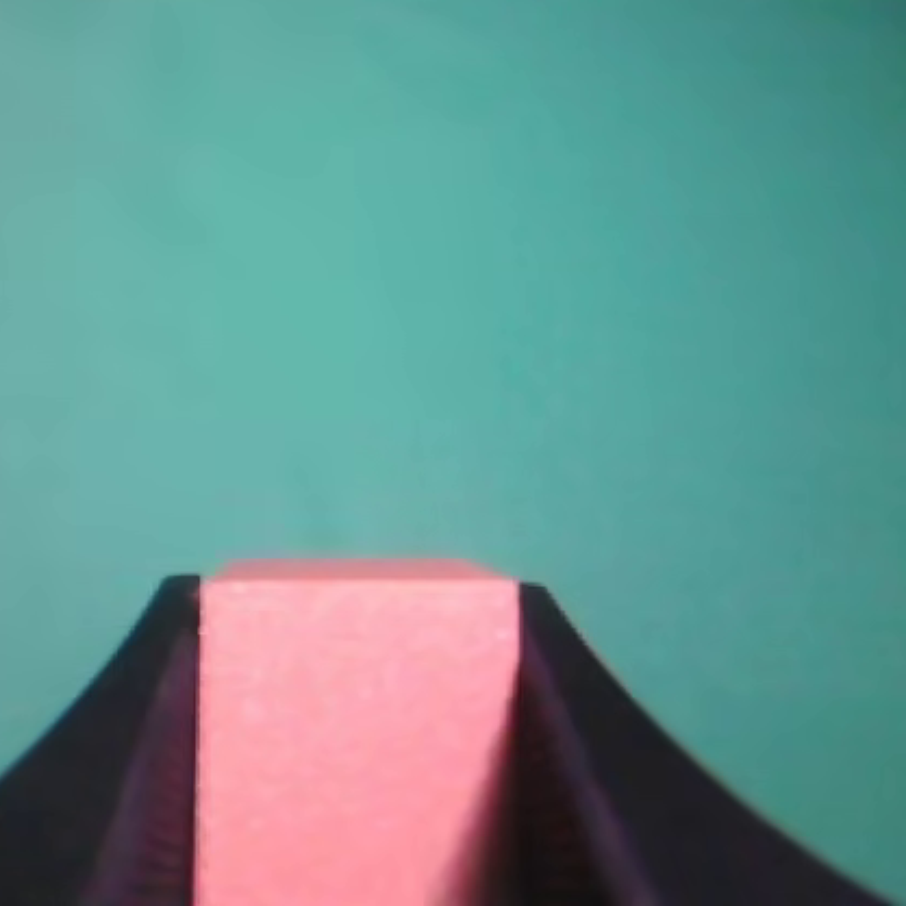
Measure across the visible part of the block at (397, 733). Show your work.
Actual span ≈ 3.0 cm
Opposite edges: (199, 730), (509, 735)
Apparent span = sqrt((509 - 199)^2 + (735 - 730)^2) = 310 px
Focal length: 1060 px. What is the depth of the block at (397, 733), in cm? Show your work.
Depth = focal length * actual span / apparent span = 1060 * 3.0 / 310 = 10.3 cm
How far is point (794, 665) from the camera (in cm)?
27.1
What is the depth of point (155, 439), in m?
0.270
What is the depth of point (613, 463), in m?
0.279
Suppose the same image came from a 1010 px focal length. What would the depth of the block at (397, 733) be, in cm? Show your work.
Depth = focal length * actual span / apparent span = 1010 * 3.0 / 310 = 9.8 cm
